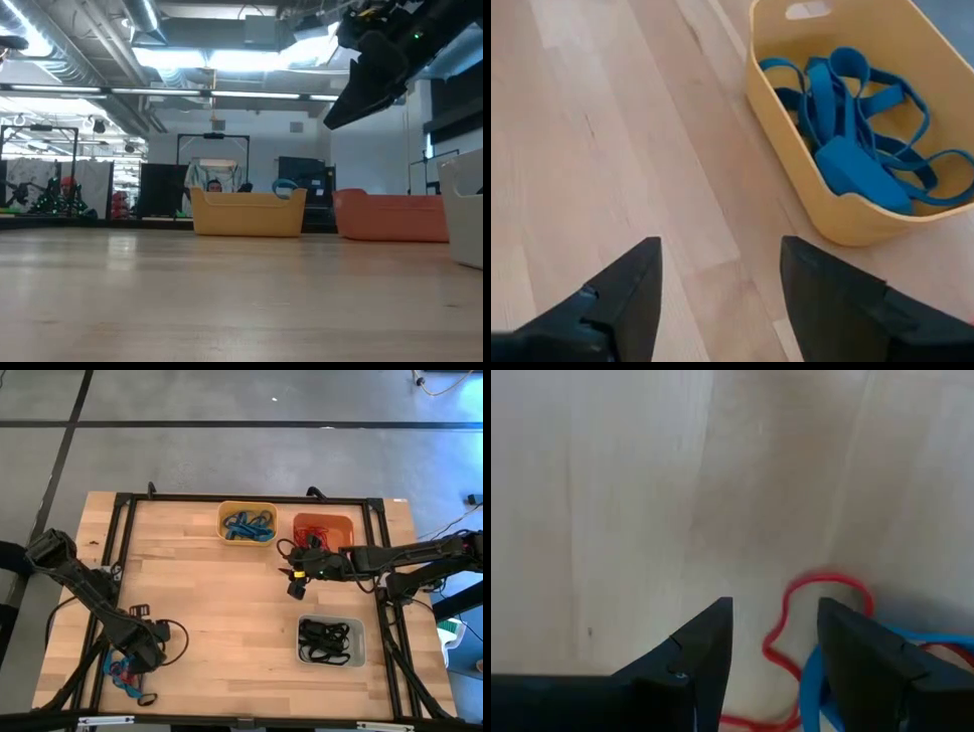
* **camera-to-yellow basket at (884, 110) distance:** 33cm
* **the yellow basket at (884, 110) left-right relation to gripper:** right
